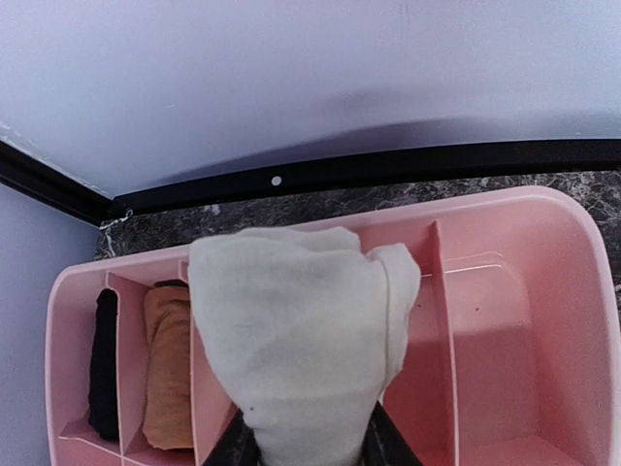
The spot at (266, 50) has a depth from the camera of 15 centimetres.
The estimated depth of the spot at (480, 81) from the camera is 16 centimetres.
Measured point to point, the spot at (517, 213) and the spot at (324, 101) are 13 centimetres apart.
The actual distance between the spot at (395, 116) and the spot at (337, 198) is close to 7 centimetres.
The Euclidean distance from the spot at (266, 50) to the spot at (480, 81) measures 12 centimetres.
The offset in depth of the spot at (337, 198) relative to the spot at (324, 101) is 4 centimetres.
